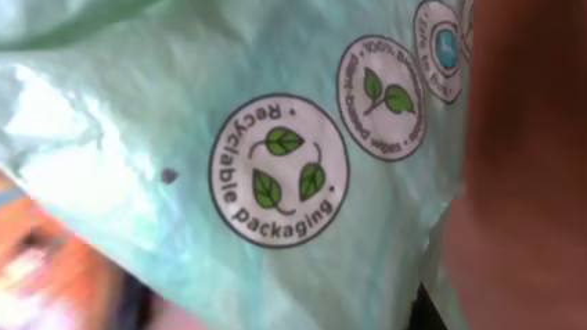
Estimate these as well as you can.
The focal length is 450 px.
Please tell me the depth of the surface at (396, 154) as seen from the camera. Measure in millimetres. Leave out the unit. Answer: 73
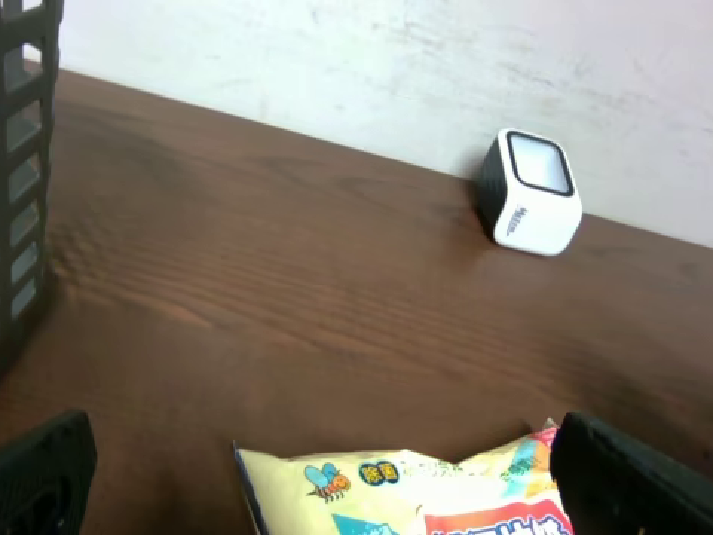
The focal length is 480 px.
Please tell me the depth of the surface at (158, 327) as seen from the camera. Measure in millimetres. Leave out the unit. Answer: 287
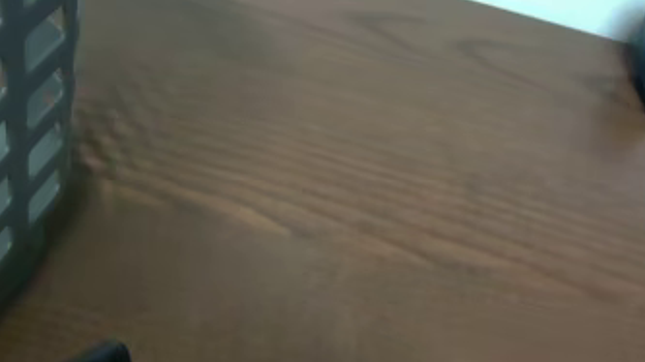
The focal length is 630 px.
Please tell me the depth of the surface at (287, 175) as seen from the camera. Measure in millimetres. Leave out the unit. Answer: 348
